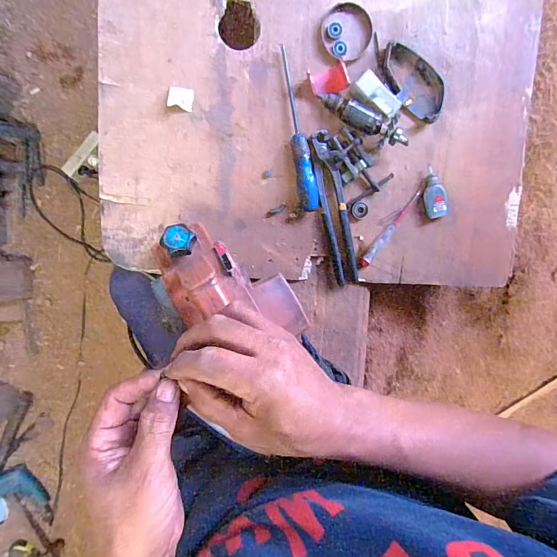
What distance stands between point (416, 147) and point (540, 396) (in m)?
0.58

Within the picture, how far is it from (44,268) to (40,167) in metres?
0.32

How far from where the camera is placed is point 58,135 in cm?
119.0

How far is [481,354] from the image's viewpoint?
0.72 m

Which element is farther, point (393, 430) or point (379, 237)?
point (379, 237)

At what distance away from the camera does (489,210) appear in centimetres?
59.5

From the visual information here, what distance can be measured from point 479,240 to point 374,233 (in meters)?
0.18

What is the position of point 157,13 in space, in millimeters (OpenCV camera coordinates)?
(-165, -361, 513)

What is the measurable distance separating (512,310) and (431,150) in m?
0.34

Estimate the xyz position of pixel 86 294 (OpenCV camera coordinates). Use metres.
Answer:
(-0.633, 0.054, 1.237)

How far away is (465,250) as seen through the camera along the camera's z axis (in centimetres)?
60.2

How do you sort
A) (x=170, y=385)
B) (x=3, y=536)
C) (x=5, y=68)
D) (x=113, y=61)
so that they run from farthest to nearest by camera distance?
(x=3, y=536) > (x=5, y=68) > (x=113, y=61) > (x=170, y=385)

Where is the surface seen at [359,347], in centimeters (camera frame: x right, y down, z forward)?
(13.0, 11.1, 60.4)

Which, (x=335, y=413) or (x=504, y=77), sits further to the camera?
(x=504, y=77)

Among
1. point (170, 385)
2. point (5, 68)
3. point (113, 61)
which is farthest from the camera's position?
point (5, 68)

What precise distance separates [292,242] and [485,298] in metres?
0.39

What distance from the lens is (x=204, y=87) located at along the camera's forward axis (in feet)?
1.73

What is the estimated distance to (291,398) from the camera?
26.0cm

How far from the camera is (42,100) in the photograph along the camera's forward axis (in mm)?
1163

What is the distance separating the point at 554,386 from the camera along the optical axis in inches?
29.88

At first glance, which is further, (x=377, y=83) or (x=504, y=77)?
(x=504, y=77)

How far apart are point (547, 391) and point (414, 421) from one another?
24.46 inches

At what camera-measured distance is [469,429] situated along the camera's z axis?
0.33 metres
